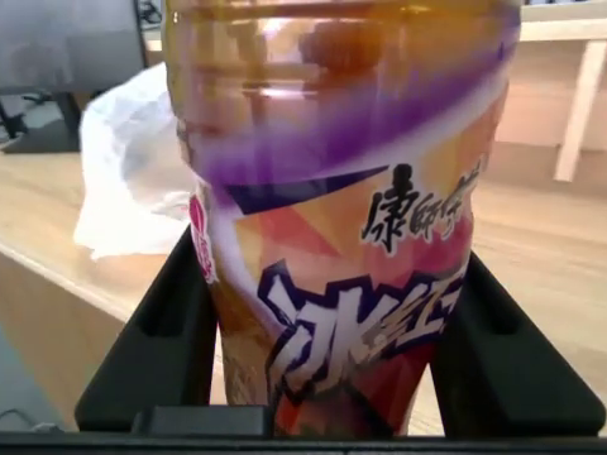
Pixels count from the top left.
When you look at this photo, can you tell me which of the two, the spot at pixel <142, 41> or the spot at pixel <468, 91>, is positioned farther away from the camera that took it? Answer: the spot at pixel <142, 41>
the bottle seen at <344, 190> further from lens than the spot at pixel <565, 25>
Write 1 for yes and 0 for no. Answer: 0
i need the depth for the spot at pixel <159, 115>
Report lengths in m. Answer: 0.635 m
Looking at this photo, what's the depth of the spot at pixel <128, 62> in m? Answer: 0.798 m
